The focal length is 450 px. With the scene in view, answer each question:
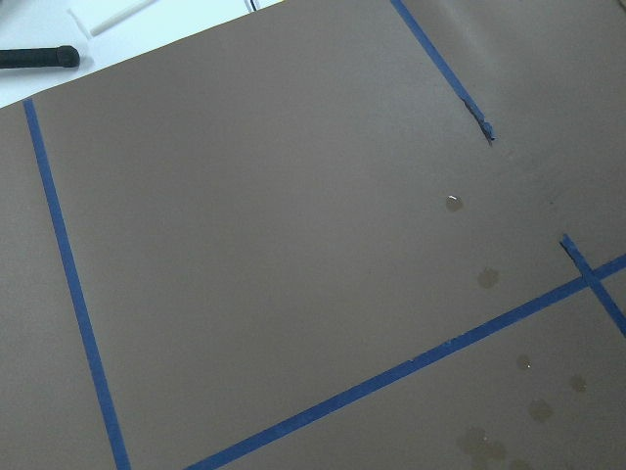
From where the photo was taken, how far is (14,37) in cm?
63.8

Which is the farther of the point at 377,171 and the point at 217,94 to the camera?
the point at 217,94

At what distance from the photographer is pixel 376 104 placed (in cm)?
45.0

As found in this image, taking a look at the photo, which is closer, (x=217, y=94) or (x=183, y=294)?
(x=183, y=294)

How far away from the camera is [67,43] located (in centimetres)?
62.8

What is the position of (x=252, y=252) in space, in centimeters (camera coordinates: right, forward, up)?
(-5.4, 40.3, -1.3)

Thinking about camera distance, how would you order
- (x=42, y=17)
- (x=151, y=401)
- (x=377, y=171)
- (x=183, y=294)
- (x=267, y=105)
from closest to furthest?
(x=151, y=401), (x=183, y=294), (x=377, y=171), (x=267, y=105), (x=42, y=17)

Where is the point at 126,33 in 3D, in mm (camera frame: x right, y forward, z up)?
(-258, 627, 281)

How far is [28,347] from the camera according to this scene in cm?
38.3

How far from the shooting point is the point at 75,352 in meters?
0.38

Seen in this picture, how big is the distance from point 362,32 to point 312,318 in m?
0.31

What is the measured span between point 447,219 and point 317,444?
21.6cm

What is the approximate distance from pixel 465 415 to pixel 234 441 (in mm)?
178

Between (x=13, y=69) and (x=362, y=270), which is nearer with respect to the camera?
(x=362, y=270)

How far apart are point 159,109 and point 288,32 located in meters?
0.16

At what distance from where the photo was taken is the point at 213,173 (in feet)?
1.42

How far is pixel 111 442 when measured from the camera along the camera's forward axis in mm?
354

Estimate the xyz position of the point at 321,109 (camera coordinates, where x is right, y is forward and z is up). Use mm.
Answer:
(8, 452, 127)

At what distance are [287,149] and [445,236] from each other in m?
0.17

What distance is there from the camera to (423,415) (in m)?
0.35

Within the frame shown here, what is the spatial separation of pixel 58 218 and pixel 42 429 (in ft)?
0.60

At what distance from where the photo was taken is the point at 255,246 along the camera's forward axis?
0.41 meters

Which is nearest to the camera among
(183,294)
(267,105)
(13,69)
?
(183,294)
